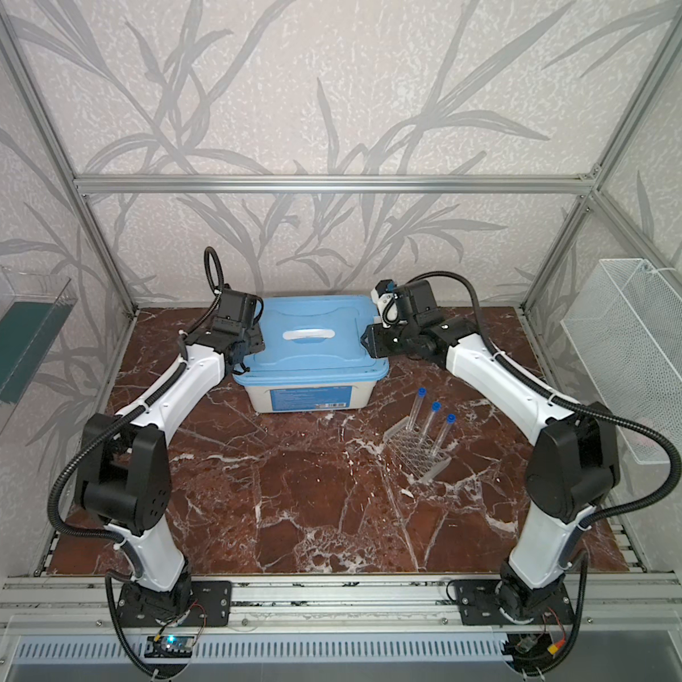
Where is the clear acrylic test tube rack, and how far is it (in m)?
(421, 460), 0.907 m
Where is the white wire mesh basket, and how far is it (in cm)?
(674, 383), 63.6 cm
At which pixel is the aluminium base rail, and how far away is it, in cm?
(55, 605), 76.6 cm
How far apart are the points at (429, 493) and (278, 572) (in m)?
0.349
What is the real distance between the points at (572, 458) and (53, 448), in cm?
97.9
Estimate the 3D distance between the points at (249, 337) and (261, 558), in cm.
42.7
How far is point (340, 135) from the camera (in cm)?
90.7
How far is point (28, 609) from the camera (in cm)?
75.4
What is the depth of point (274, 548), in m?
0.816
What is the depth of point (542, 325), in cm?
123.2
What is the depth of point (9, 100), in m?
0.789
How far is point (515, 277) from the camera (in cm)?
121.1
